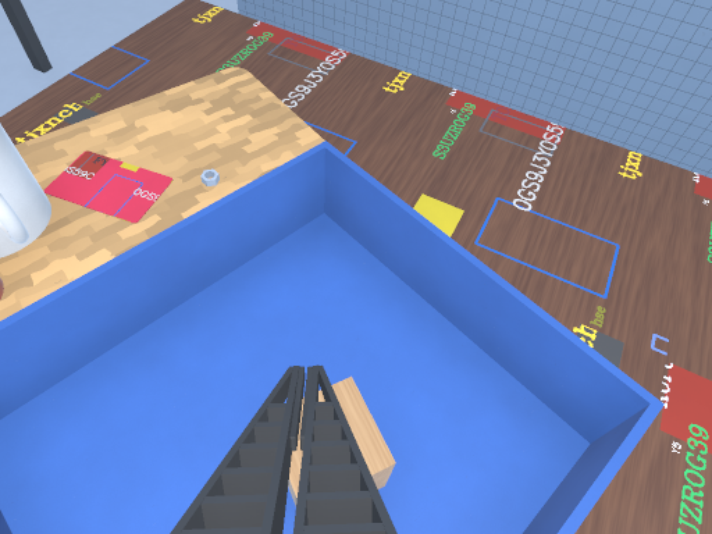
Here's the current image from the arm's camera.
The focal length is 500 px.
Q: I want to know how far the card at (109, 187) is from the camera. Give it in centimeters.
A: 40.3 centimetres.
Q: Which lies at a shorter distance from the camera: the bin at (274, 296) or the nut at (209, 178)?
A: The bin.
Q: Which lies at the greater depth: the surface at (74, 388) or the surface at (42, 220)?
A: The surface at (42, 220).
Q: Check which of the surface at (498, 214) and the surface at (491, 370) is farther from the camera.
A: The surface at (498, 214).
